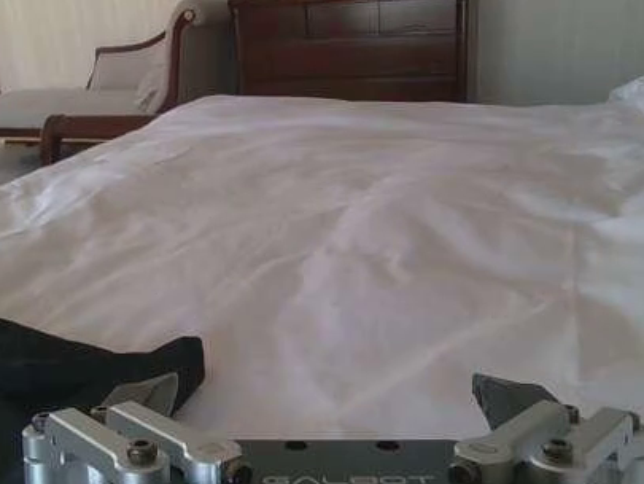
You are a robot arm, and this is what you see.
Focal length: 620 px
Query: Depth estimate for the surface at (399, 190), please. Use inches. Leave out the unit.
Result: 31.4
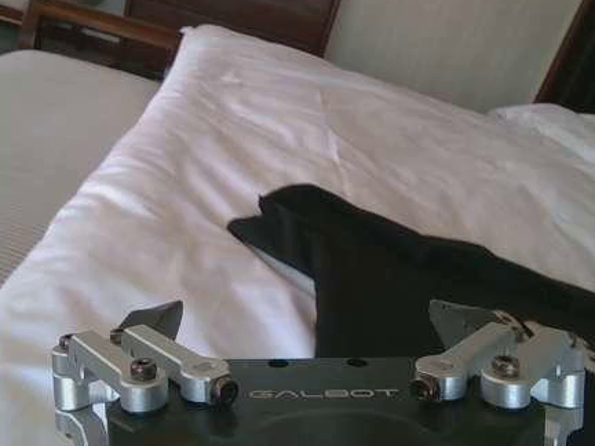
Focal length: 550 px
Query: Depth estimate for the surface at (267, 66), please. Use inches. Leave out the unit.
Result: 51.2
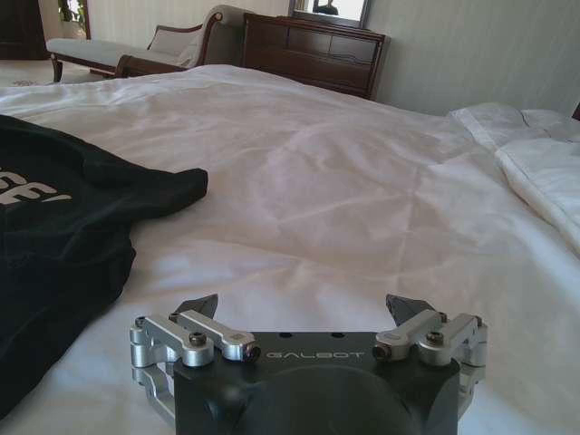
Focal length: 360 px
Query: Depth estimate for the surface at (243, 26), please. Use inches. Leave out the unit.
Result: 115.9
